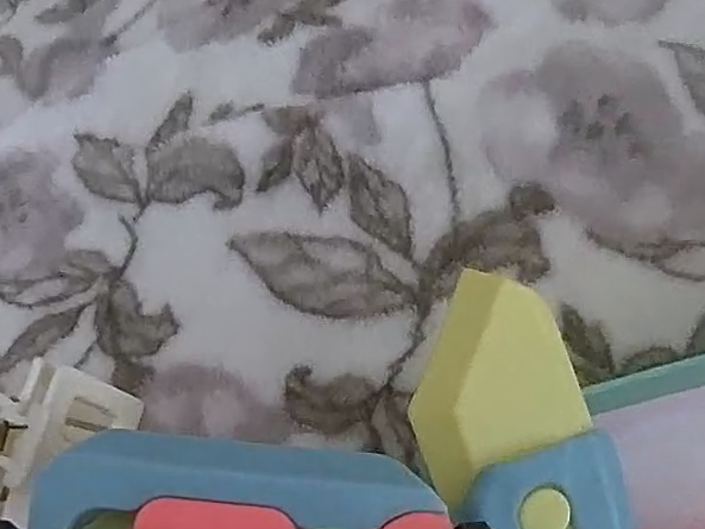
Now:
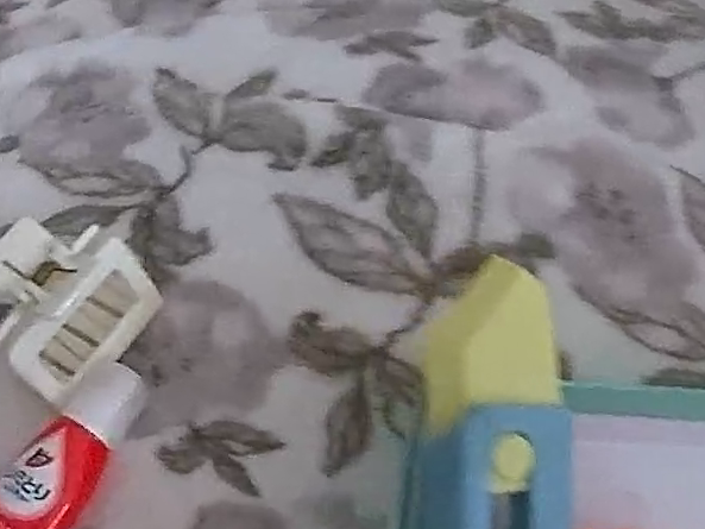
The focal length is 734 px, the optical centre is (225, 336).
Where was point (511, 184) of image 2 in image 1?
[483, 134]
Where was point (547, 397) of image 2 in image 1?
[571, 427]
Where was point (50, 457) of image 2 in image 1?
out of view
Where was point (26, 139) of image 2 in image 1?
out of view
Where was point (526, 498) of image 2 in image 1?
out of view
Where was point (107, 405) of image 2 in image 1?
out of view
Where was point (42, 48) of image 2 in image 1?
out of view
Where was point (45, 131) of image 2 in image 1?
out of view
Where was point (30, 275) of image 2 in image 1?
out of view
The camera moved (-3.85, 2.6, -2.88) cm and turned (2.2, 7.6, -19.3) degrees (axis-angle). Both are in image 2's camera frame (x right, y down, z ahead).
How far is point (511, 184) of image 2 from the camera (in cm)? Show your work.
Match in image 1: (483, 134)
Lens distortion: too large to triangulate
Estimated depth ≈ 24.6 cm
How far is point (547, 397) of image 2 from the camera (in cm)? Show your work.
Match in image 1: (571, 427)
Lens distortion: too large to triangulate
Estimated depth ≈ 16.6 cm
